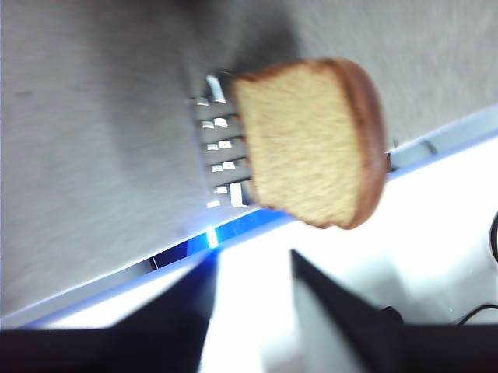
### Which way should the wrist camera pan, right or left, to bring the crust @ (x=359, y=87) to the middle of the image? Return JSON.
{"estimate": "right"}

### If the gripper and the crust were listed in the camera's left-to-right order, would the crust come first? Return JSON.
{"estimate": "no"}

